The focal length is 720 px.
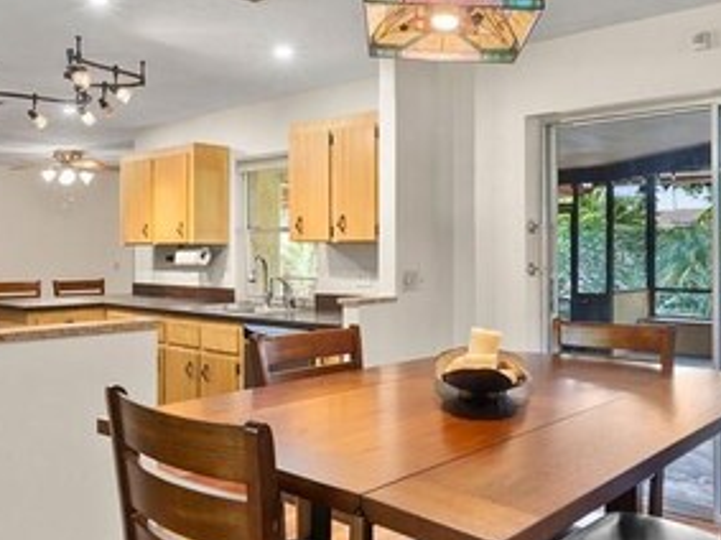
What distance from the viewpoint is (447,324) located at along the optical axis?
4.31m

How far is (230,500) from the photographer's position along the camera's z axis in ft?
3.96

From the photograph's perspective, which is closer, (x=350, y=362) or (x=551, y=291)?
(x=350, y=362)

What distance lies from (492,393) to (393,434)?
1.18ft

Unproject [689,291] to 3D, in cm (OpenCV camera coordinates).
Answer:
(166, 11, 357)

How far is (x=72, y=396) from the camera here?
265 centimetres

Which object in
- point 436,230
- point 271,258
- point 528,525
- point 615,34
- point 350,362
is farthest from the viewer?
point 271,258

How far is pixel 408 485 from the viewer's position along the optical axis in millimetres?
1289

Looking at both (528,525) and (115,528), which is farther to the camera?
(115,528)

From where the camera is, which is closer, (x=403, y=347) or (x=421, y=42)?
(x=421, y=42)

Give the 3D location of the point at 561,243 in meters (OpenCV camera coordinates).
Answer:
(1.14, -0.15, 4.02)

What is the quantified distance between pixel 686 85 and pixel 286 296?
3.06 m

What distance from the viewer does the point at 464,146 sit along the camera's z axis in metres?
4.21

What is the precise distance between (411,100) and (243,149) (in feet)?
6.90

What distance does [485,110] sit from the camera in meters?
4.09

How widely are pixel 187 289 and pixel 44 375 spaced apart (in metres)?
3.66

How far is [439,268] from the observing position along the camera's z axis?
4246 mm

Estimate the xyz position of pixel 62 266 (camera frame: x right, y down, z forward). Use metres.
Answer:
(-3.70, -0.06, 9.20)

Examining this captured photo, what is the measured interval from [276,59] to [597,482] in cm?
351

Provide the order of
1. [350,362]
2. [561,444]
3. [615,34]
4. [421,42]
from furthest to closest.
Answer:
[615,34], [350,362], [421,42], [561,444]

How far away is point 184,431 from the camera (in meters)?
1.23

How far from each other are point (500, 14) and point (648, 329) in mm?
1262

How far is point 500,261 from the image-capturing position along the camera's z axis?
4048mm
